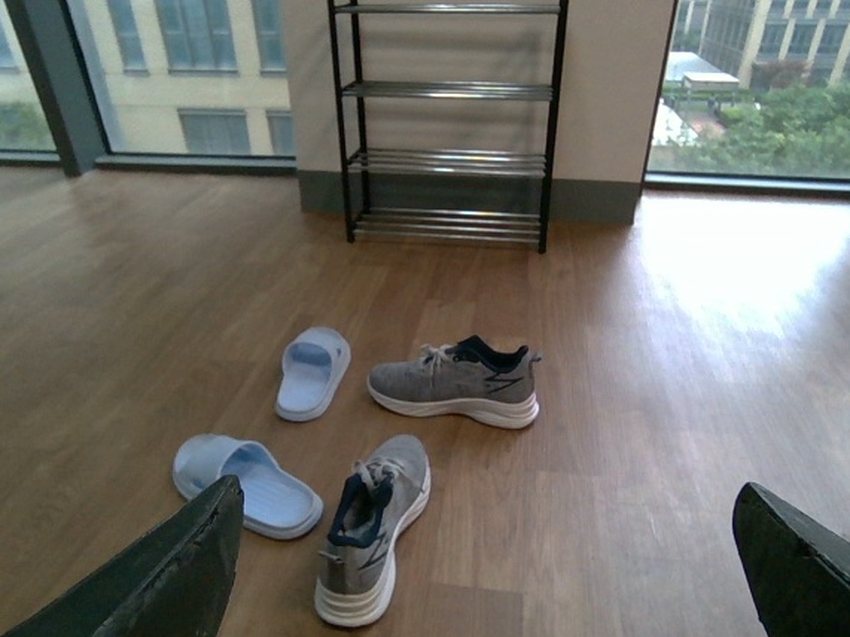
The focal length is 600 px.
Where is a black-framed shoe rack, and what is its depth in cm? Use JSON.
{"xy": [366, 216], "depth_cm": 166.0}
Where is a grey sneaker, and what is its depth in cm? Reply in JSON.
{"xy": [481, 383], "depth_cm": 85.5}
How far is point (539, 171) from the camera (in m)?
1.583
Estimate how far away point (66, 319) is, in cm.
117.5
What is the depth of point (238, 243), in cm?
150.2
